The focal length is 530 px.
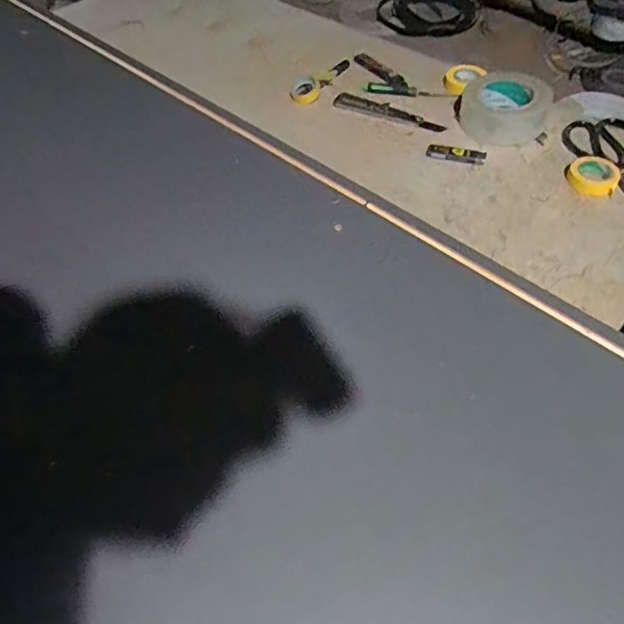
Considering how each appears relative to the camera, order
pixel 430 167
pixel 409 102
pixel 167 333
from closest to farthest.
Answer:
pixel 167 333 → pixel 430 167 → pixel 409 102

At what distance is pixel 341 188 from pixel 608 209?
1.142 ft

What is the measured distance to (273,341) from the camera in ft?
1.86

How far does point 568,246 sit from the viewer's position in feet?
2.13

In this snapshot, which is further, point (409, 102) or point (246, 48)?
point (246, 48)

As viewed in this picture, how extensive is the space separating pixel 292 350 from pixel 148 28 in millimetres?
999

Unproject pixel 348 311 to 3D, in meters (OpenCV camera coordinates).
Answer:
(0.046, 0.000, 0.679)

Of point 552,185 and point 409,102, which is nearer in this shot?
point 552,185

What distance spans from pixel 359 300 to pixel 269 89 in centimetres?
58.7

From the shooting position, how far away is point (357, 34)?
1.04 m

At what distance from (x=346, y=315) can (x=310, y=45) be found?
598 mm

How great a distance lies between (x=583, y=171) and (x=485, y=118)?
0.17 m

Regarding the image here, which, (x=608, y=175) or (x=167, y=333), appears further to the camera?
(x=608, y=175)

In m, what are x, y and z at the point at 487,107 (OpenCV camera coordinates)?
(0.263, -0.306, 0.791)

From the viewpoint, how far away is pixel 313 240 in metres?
0.69

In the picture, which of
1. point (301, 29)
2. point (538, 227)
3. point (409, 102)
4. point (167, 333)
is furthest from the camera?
point (301, 29)

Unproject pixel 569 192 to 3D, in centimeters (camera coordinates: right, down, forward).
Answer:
(34.6, -16.0, 70.8)

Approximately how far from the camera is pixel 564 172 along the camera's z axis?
730mm

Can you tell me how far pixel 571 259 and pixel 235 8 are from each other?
812 mm

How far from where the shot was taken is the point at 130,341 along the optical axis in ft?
1.88

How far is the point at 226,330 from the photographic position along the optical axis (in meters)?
0.58

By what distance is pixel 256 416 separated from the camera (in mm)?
546

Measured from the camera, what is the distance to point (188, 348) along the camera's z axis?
1.890 feet
